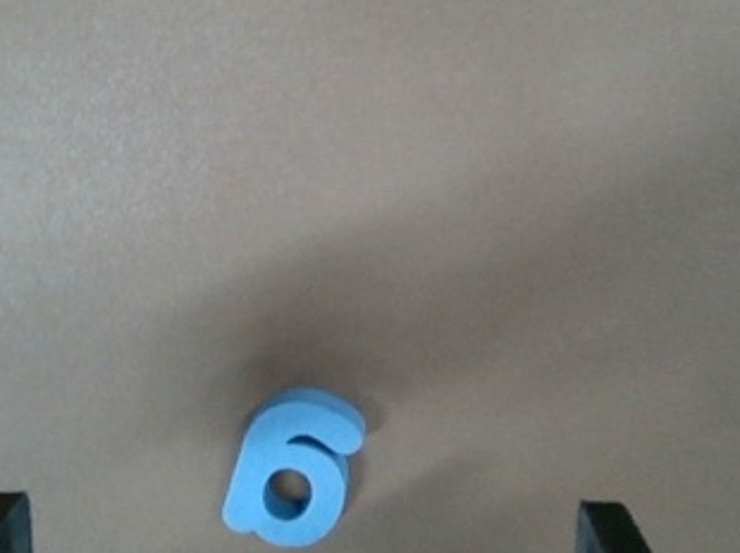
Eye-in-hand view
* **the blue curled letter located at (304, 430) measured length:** 3 centimeters.
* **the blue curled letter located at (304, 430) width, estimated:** 2 centimeters.
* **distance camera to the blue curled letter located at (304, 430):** 19 centimeters.
